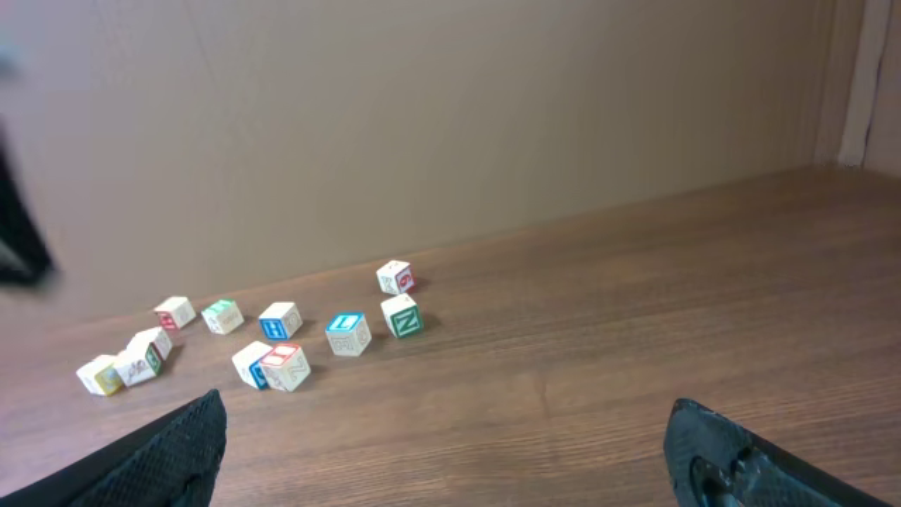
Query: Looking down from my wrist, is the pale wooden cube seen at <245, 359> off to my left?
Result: Yes.
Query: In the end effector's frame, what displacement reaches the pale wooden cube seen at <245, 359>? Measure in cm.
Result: 19.0 centimetres to the left, then 19.8 centimetres down, then 27.4 centimetres forward.
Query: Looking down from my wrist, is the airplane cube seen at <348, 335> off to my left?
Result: Yes.
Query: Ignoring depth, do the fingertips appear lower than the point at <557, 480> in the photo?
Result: No.
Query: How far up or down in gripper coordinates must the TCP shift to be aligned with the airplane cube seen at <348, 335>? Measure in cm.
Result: 18.2 centimetres down.
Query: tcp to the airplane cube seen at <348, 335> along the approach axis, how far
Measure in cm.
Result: 29.1 centimetres.
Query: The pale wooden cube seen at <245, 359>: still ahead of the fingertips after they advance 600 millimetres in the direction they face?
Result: No.
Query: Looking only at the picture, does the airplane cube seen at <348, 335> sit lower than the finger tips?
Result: No.
